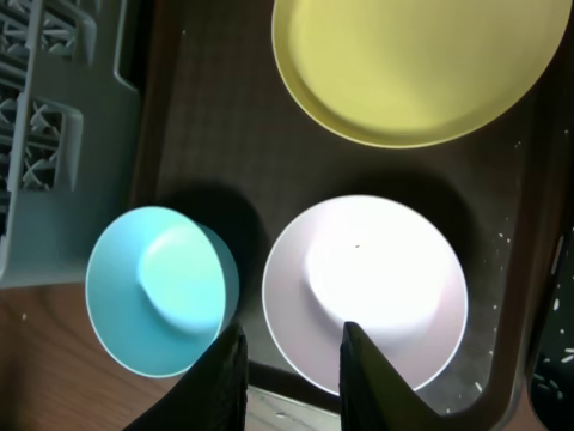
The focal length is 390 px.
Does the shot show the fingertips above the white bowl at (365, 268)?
No.
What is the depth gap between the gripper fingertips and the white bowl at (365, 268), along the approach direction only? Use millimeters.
~158 mm.
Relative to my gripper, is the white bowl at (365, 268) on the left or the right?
Right.
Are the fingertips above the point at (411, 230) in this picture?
No.
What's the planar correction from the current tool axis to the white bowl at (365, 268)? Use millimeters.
Right 52 mm, down 75 mm.
